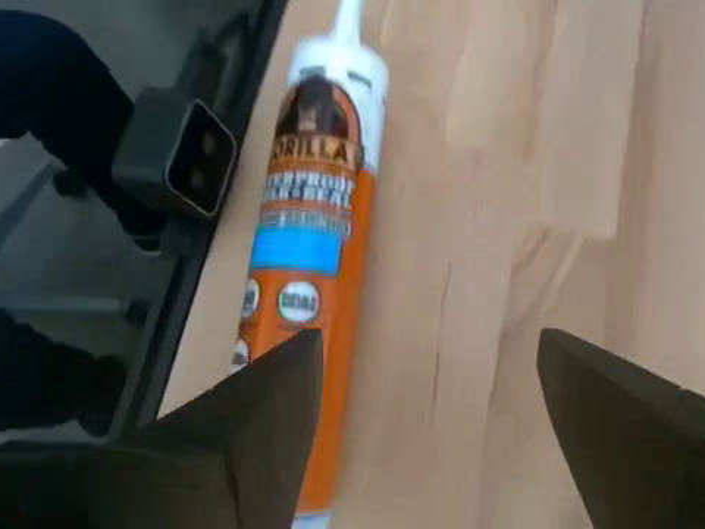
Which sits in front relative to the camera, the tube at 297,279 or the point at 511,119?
The tube at 297,279.
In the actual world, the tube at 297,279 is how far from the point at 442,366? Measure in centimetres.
Approx. 8.2 cm.
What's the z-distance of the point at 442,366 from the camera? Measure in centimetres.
Approx. 21.9 cm.
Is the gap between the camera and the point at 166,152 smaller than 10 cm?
No.
